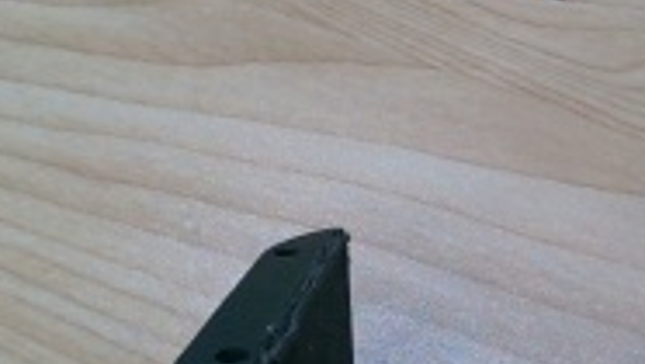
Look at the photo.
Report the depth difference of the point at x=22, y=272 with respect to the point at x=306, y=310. ~5.2 cm.
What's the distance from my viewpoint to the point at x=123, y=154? ~14.4 cm.
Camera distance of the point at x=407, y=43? ~15.5 cm.
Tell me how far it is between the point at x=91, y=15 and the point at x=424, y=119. ~7.7 cm.
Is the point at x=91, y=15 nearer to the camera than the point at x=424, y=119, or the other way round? The point at x=424, y=119.
